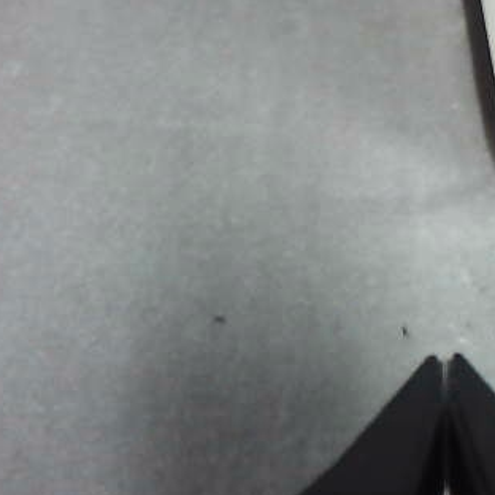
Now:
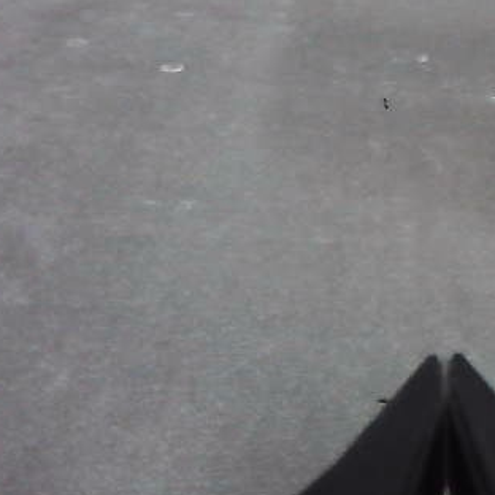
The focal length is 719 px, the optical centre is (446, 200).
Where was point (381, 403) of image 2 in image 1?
[217, 322]
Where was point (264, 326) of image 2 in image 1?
[100, 231]
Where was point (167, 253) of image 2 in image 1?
out of view
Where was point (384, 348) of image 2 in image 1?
[225, 259]
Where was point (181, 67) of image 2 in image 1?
out of view
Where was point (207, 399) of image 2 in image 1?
[39, 316]
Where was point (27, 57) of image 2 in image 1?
out of view
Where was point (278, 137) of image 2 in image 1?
out of view
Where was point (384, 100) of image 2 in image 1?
out of view
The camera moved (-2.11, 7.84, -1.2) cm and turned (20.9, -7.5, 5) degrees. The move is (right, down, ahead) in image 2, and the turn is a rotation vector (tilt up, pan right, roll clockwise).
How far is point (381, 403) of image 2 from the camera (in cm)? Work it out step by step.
Same point in image 1: (217, 322)
Lens distortion: small
Without the rotation = (217, 322) rotated by (-20.9, 7.5, -5) degrees = (317, 633)
Disparity in y = 633 - 403 = 230 px
Pixels from centre = 633 - 200 = 433 px
Depth = (focal length * move down - pixels from centre * move ahead) / disparity = (719 * 7.84 - 433 * (-1.2)) / 230 = (5636.96 - (-519.6)) / 230 = 6156.56 / 230 = 26.8 cm
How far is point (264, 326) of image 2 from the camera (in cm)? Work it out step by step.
Same point in image 1: (100, 231)
Lens distortion: small
Without the rotation = (100, 231) rotated by (-20.9, 7.5, -5) degrees = (200, 530)
Disparity in y = 530 - 326 = 204 px
Pixels from centre = 530 - 200 = 330 px
Depth = (focal length * move down - pixels from centre * move ahead) / disparity = (719 * 7.84 - 330 * (-1.2)) / 204 = (5636.96 - (-396)) / 204 = 6032.96 / 204 = 29.6 cm
